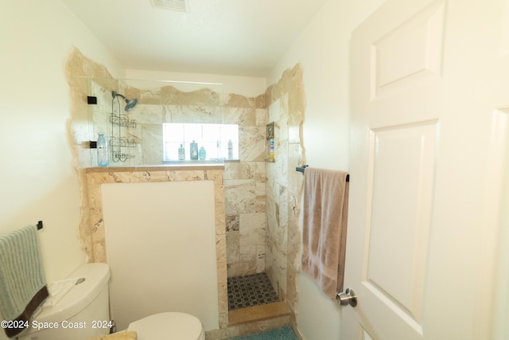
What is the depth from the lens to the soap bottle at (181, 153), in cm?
194.5
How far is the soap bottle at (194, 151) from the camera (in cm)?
192.6
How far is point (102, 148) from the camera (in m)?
1.660
